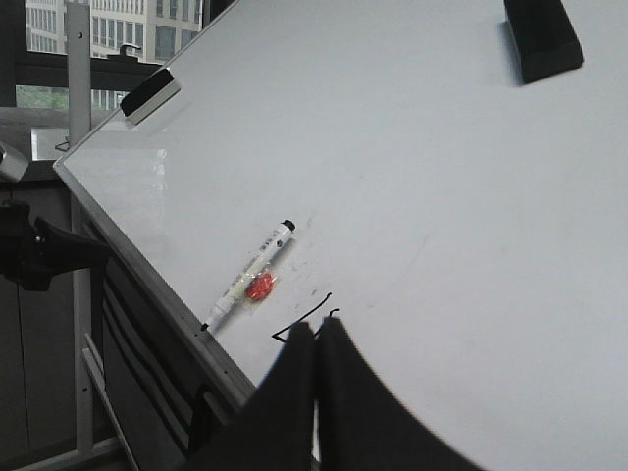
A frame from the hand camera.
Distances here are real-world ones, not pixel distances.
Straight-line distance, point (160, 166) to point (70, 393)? It comes to 791mm.
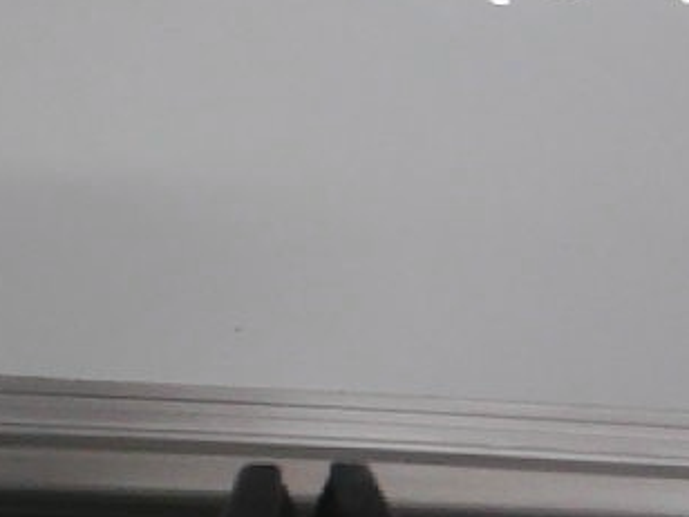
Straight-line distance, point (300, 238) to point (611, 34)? It comes to 67mm.
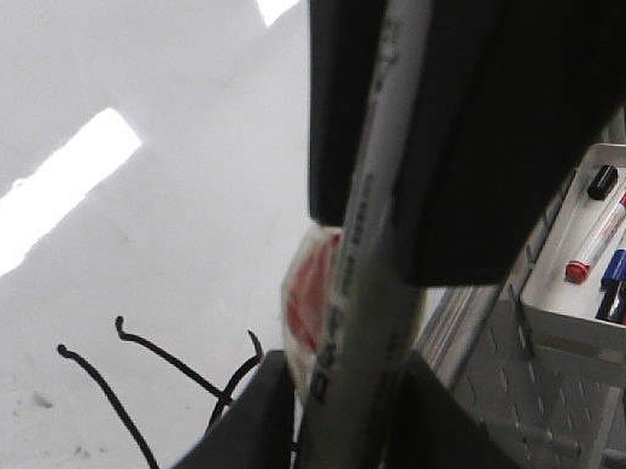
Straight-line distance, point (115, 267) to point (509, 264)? It comes to 158mm.
